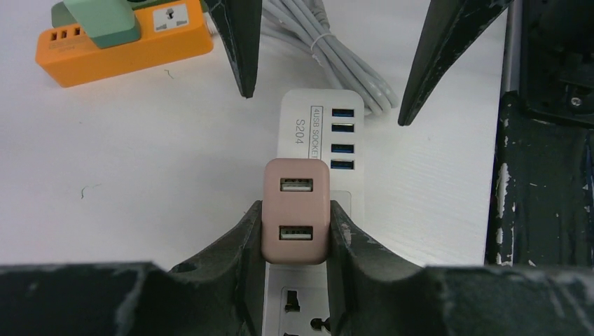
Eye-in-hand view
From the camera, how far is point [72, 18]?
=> Looks like 30.6 centimeters.
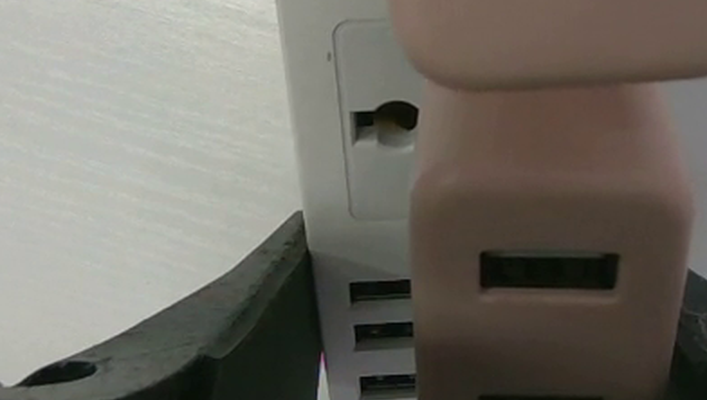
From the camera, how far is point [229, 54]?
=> Looks like 15.7 centimeters.
